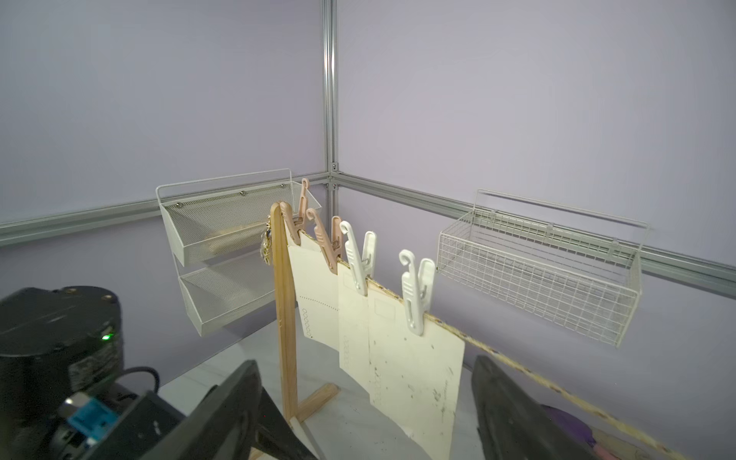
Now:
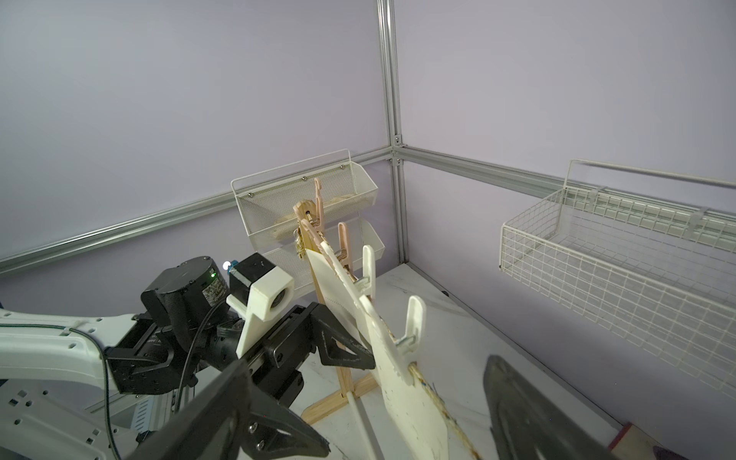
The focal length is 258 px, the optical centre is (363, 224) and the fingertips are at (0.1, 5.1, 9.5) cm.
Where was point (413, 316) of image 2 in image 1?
[421, 272]
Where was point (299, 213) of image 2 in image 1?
[273, 214]
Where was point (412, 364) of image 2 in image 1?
[425, 313]
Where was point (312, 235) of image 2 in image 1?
[291, 235]
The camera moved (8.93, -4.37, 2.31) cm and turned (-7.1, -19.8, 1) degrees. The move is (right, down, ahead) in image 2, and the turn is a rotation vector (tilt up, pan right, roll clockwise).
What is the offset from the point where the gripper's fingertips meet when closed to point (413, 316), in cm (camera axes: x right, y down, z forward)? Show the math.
In image 1: (421, 272)
Lens distortion: small
Corrected for the turn = (421, 272) rotated by (7.1, 19.8, -1) degrees = (526, 242)
Disparity in x = 526 - 413 = 113 px
Pixels from centre = 526 - 363 = 163 px
Depth = (focal length * move right - pixels from centre * move ahead) / disparity = (258 * 8.93 - 163 * 2.31) / 113 = (2303.94 - 376.53) / 113 = 1927.41 / 113 = 17.1 cm
Right of the camera ≈ 3.3 cm
Down from the camera ≈ 5.6 cm
Offset = (right, down, depth) - fingertips = (3.3, 5.6, 17.1) - (0.1, 5.1, 9.5) = (3.2, 0.5, 7.6) cm
Between the fingers? no
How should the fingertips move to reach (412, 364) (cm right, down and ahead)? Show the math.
In image 1: (425, 313)
Lens distortion: small
Corrected for the turn = (425, 313) rotated by (7.1, 19.8, -1) degrees = (529, 287)
Disparity in x = 529 - 412 = 117 px
Pixels from centre = 529 - 363 = 166 px
Depth = (focal length * move right - pixels from centre * move ahead) / disparity = (258 * 8.93 - 166 * 2.31) / 117 = (2303.94 - 383.46) / 117 = 1920.48 / 117 = 16.4 cm
Right of the camera ≈ 3.1 cm
Down from the camera ≈ 8.3 cm
Offset = (right, down, depth) - fingertips = (3.1, 8.3, 16.4) - (0.1, 5.1, 9.5) = (3.0, 3.2, 6.9) cm
Between the fingers? no
